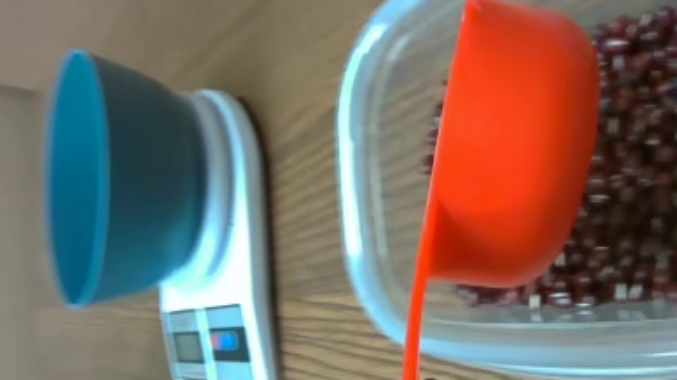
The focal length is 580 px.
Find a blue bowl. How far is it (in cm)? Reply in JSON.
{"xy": [125, 137], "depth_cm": 32.2}
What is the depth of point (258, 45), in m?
0.409
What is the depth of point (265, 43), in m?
0.400
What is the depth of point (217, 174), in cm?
36.9
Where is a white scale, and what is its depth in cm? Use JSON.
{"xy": [215, 297], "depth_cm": 40.0}
